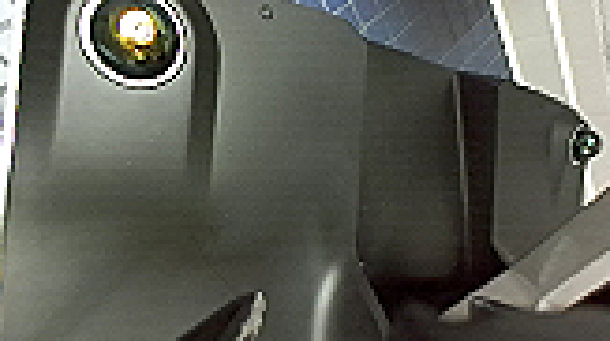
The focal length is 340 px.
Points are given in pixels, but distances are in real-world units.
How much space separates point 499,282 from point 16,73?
290mm

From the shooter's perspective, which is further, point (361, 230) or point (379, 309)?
point (361, 230)

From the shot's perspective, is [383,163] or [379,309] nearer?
[379,309]

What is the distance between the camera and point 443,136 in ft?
1.278

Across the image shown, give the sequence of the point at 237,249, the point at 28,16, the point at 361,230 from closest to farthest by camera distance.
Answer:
the point at 28,16
the point at 237,249
the point at 361,230

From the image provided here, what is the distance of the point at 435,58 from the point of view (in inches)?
27.98

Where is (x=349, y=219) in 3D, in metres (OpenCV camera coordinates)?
(0.036, 0.039, 0.270)

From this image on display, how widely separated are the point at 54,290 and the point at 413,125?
0.336 meters

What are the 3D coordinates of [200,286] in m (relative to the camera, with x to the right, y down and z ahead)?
(-0.066, 0.073, 0.206)

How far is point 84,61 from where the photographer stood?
0.172 metres

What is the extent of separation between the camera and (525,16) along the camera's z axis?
77.0cm

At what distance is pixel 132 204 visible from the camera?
18.8 centimetres

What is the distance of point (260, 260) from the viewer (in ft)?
0.749

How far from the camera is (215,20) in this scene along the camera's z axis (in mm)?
216

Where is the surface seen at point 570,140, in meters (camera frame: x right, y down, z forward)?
(0.351, -0.039, 0.447)

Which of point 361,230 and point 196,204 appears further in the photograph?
point 361,230

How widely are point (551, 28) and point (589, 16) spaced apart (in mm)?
65

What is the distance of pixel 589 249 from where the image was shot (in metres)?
0.174

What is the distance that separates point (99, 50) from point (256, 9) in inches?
4.21

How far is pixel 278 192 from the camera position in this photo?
237 mm

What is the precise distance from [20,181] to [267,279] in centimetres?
15.1

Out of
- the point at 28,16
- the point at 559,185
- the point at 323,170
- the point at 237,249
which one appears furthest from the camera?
the point at 559,185

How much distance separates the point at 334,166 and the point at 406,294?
0.540 ft
